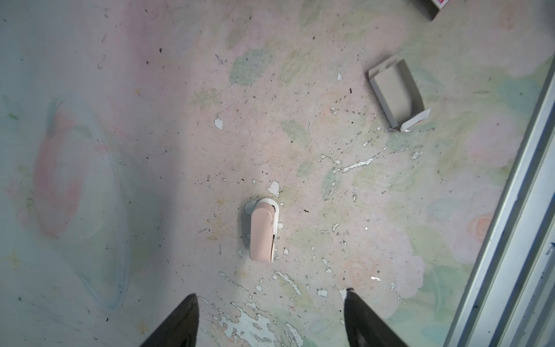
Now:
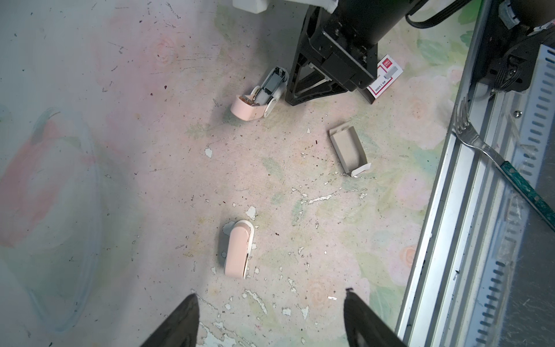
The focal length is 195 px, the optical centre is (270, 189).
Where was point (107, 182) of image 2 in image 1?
[123, 170]
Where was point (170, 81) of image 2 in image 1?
[165, 41]
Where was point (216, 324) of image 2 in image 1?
[249, 304]
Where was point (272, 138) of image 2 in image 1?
[292, 94]
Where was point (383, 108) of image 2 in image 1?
[451, 24]
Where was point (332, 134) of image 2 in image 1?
[372, 75]
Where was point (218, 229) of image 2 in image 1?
[240, 210]
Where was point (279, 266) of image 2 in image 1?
[311, 245]
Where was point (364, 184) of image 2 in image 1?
[419, 140]
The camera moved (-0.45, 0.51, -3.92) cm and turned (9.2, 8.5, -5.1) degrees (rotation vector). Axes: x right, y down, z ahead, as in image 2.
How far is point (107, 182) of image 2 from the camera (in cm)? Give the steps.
In image 1: (123, 170)
Lens distortion: small
Without the rotation = (123, 170) rotated by (-9.2, -8.5, 5.1) degrees = (74, 185)
Shift in x = 74 − 107 = -33 px
Pixels from centre = 74 − 270 = -196 px
Depth = (focal length × move right − pixels from centre × move ahead) ÷ shift = (195 × (-0.45) − (-196) × (-3.92)) ÷ (-33) = (-87.75 − 768.32) ÷ (-33) = -856.07 ÷ (-33) = 25.9 cm
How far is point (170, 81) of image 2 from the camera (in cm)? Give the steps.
In image 1: (165, 41)
Lens distortion: small, but non-square pixels can throw off triangulation
Depth ≈ 26.3 cm
